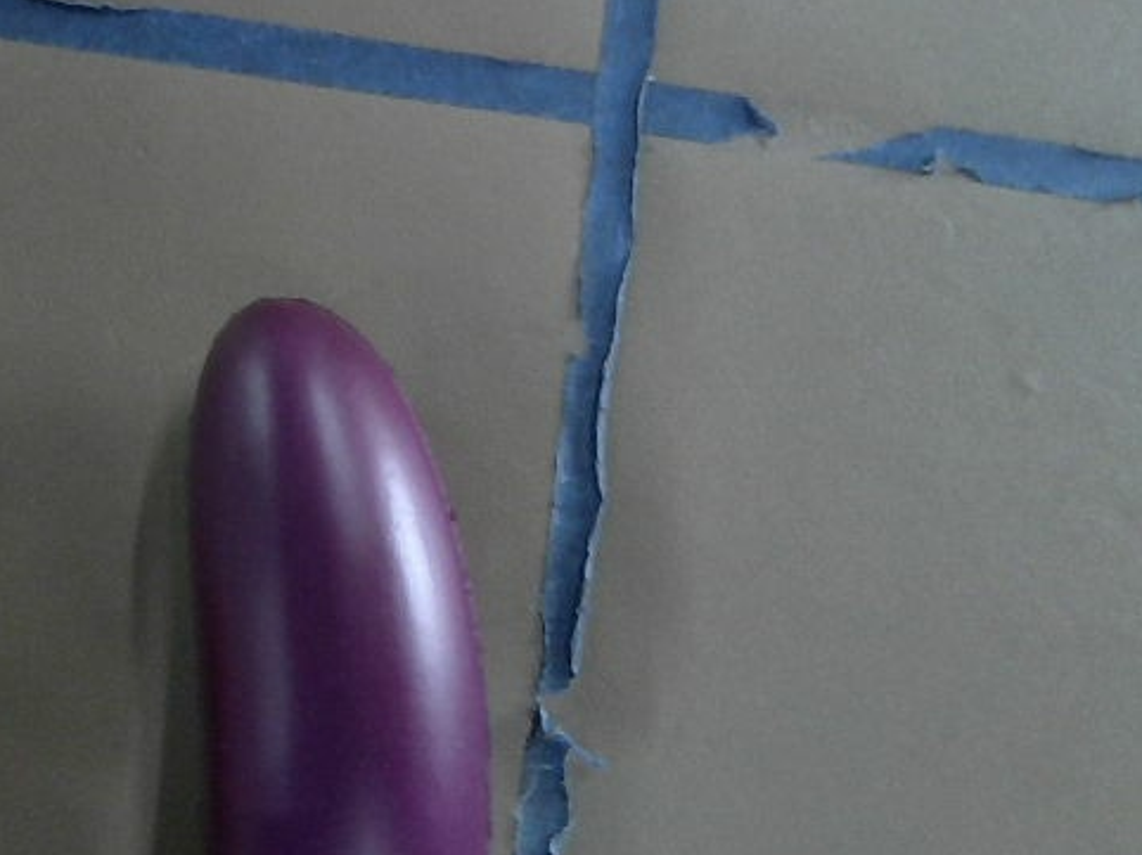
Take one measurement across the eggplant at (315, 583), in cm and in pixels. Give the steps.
True span ~ 4.1 cm
Endpoints: (196, 590), (466, 575)
Apparent span = sqrt((466 - 196)**2 + (590 - 575)**2) = 270 px
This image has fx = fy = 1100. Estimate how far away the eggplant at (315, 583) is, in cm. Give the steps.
Distance = focal length * true span / apparent span = 1100 * 4.1 / 270 = 16.7 cm
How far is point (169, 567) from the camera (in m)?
0.187
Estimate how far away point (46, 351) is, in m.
0.189
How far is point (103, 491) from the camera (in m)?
0.187
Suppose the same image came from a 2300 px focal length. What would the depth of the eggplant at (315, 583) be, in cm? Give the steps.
Distance = focal length * true span / apparent span = 2300 * 4.1 / 270 = 34.9 cm
